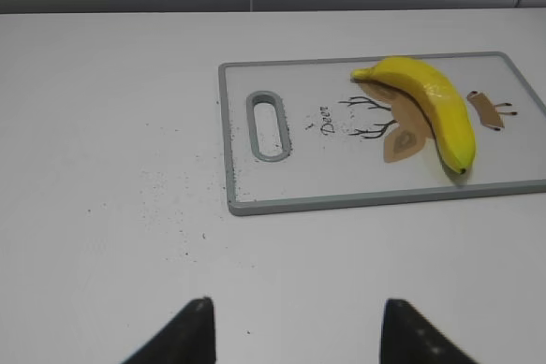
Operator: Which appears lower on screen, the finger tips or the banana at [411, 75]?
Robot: the finger tips
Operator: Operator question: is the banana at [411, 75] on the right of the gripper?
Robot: yes
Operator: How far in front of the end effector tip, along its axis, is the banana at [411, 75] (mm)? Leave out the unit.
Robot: 413
